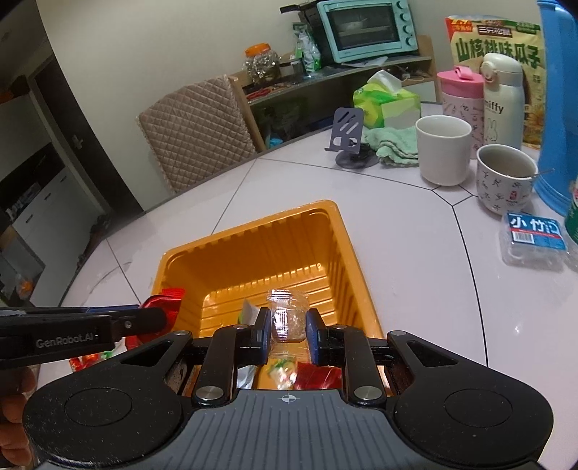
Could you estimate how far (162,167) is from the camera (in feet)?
3.500

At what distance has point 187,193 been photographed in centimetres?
58.4

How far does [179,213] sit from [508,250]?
0.559 m

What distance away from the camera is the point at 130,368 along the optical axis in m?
0.060

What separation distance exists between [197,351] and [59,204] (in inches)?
117.97

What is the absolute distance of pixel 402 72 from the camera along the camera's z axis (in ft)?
3.228

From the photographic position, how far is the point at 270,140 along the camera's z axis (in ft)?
3.598

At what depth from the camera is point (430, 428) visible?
0.134 ft

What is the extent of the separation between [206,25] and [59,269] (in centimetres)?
224.5

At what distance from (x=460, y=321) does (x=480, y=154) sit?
21.6 cm

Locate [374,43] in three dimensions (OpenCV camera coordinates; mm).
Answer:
(377, -897, 881)

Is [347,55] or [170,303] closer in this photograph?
[170,303]

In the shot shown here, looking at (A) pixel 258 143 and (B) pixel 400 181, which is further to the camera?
(A) pixel 258 143

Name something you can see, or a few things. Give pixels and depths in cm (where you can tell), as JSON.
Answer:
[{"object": "fuzzy green cloth", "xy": [393, 146], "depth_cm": 39.2}, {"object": "clear crinkly plastic wrapper", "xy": [289, 314]}, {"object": "smooth ceramic cup", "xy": [444, 152], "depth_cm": 29.6}]

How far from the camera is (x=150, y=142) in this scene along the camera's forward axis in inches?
39.01

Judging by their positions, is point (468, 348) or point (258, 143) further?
point (258, 143)

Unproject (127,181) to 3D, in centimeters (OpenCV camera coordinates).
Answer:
(-89.9, -38.2, 128.5)

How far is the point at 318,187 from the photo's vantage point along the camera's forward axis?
432 millimetres
